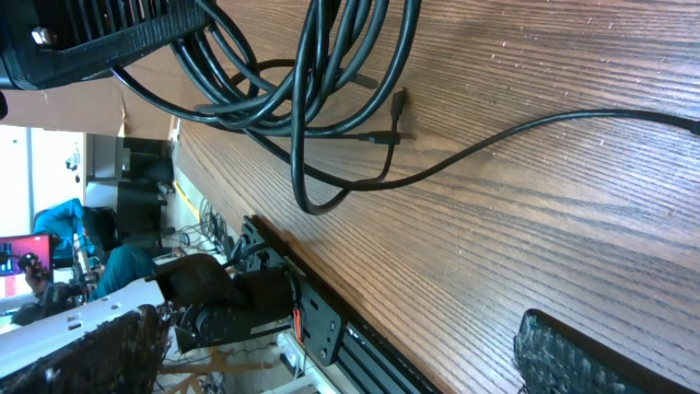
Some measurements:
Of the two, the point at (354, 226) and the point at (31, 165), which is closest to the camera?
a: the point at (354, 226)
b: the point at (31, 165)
a: the point at (354, 226)
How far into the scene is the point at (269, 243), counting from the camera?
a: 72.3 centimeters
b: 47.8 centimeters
b: 47.8 centimeters
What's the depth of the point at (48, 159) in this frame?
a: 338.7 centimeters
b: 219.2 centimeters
a: 338.7 centimeters
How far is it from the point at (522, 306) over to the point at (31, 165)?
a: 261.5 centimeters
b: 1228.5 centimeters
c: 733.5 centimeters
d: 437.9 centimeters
d: 437.9 centimeters
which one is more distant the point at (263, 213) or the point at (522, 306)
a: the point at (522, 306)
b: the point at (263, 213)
b: the point at (263, 213)
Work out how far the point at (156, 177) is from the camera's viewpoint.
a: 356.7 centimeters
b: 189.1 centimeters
a: 356.7 centimeters
